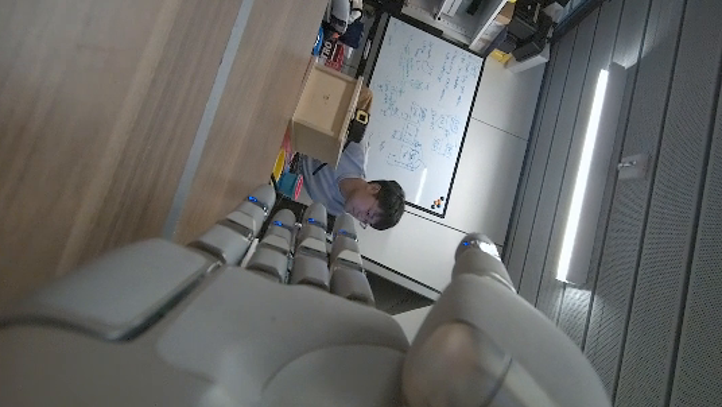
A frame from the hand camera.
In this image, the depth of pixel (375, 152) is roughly 2.1 meters.
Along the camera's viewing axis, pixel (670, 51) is 1.5 meters out.
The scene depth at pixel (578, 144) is 1.9 meters.
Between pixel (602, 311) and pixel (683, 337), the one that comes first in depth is pixel (683, 337).
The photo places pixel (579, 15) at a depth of 2.3 meters.
